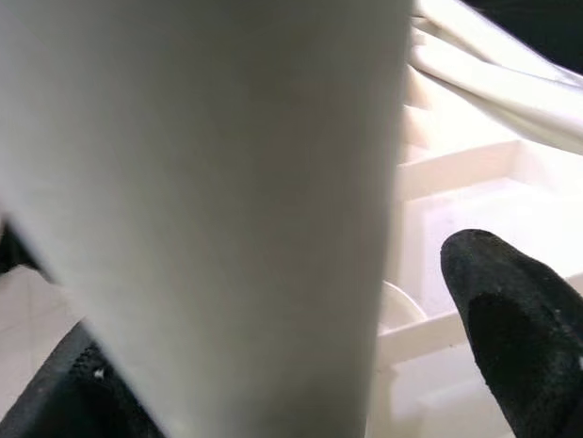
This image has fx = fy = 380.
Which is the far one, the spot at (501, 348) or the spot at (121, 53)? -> the spot at (501, 348)
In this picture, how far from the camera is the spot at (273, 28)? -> roughly 5.6 cm
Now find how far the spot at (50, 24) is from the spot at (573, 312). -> roughly 9.4 cm
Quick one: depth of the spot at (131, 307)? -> roughly 6.3 cm
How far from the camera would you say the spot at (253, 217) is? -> roughly 5.8 cm
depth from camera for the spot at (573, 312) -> roughly 6.4 cm
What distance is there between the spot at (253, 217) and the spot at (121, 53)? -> roughly 2.9 cm
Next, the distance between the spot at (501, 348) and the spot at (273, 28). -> roughly 7.0 cm
